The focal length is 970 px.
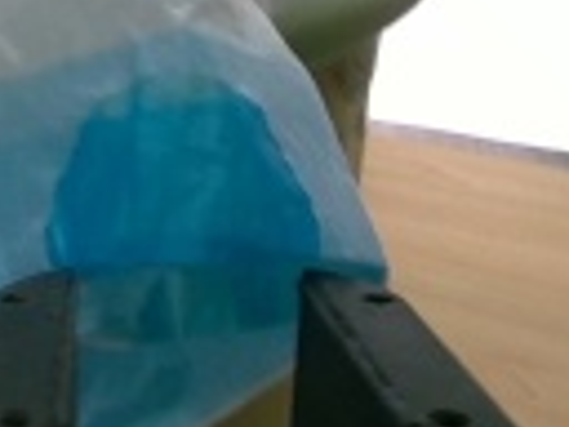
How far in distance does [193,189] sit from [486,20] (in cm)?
184.5

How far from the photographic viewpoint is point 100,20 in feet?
0.398

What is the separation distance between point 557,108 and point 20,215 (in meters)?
1.869

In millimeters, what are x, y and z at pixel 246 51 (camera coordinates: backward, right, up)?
(-115, -5, 19)

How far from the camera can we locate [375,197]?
566 mm

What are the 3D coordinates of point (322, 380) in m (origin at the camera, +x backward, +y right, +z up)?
(-0.094, 0.003, -0.016)

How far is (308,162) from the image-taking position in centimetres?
11.3

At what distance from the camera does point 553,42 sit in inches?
73.09

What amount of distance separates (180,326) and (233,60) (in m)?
0.032

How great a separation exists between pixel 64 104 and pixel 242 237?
2.9 cm

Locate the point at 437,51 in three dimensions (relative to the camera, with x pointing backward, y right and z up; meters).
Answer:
(-1.957, 0.278, 0.304)

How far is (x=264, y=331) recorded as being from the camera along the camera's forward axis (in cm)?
11.8

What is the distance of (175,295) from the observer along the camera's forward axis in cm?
11.3

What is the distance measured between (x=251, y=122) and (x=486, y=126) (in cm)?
191.0

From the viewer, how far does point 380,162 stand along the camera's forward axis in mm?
608

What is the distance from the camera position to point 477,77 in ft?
6.384

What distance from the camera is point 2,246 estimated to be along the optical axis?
0.394 feet
